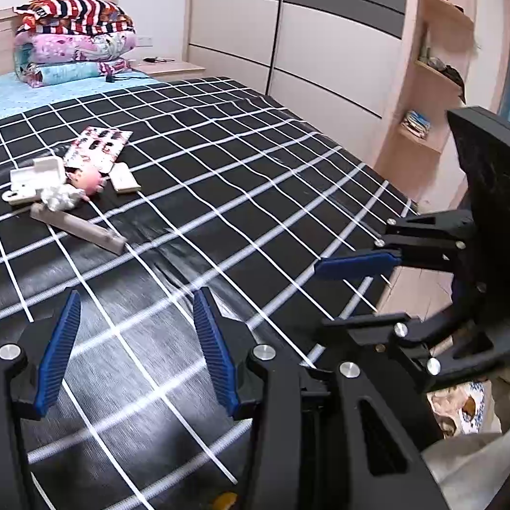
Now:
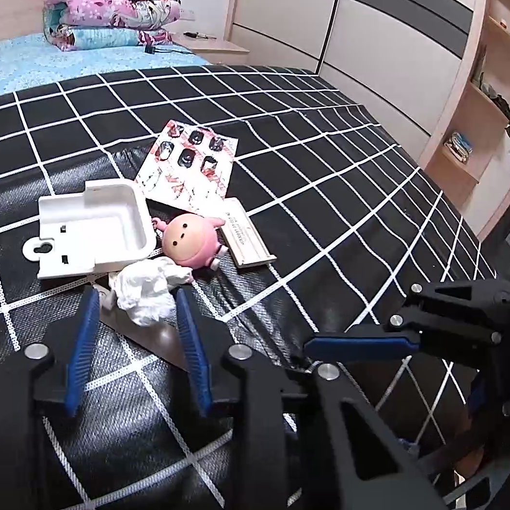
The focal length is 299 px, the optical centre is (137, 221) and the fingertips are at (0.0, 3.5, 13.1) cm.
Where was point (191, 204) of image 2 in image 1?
[92, 166]
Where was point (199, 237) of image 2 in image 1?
[88, 176]
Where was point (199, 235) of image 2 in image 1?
[88, 175]
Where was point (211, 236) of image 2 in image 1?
[96, 175]
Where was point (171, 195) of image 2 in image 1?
[81, 163]
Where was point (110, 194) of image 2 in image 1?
[46, 164]
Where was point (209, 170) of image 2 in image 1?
[107, 149]
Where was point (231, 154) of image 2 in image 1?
[125, 139]
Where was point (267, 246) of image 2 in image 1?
[140, 183]
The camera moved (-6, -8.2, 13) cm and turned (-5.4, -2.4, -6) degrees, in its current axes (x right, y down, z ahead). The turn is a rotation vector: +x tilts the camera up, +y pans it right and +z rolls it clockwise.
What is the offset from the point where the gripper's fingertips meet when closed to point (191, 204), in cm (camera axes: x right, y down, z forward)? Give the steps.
In image 1: (92, 166)
Lens distortion: small
Corrected for the turn = (92, 166) rotated by (5.4, 2.4, 6) degrees = (111, 133)
Shift in x = 111 − 191 = -80 px
Pixels from centre = 111 − 137 = -26 px
Depth = (focal length × move right − pixels from centre × move ahead) / shift = (299 × (-6) − (-26) × 13) / (-80) = (-1794 − (-338)) / (-80) = -1456 / (-80) = 18.2 cm
Right of the camera = (x − centre x) × depth / focal length = (191 − 137) × 18.2 / 299 = 3.3 cm
Down from the camera = (y − centre y) × depth / focal length = (204 − 221) × 18.2 / 299 = -1.0 cm
Offset = (right, down, depth) − fingertips = (3.3, -1.0, 18.2) − (0.0, 3.5, 13.1) = (3.3, -4.5, 5.1) cm
If I closed now, would that point be between the fingertips? no
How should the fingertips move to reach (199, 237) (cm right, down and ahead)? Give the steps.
In image 1: (88, 176)
Lens distortion: small
Corrected for the turn = (88, 176) rotated by (5.4, 2.4, 6) degrees = (106, 143)
Shift in y = 143 − 237 = -94 px
Pixels from centre = 143 − 221 = -78 px
Depth = (focal length × move down − pixels from centre × move ahead) / shift = (299 × (-8.2) − (-78) × 13) / (-94) = (-2451.8 − (-1014)) / (-94) = -1437.8 / (-94) = 15.3 cm
Right of the camera = (x − centre x) × depth / focal length = (199 − 137) × 15.3 / 299 = 3.2 cm
Down from the camera = (y − centre y) × depth / focal length = (237 − 221) × 15.3 / 299 = 0.8 cm
Offset = (right, down, depth) − fingertips = (3.2, 0.8, 15.3) − (0.0, 3.5, 13.1) = (3.2, -2.7, 2.2) cm
If I closed now, would that point be between the fingertips? no
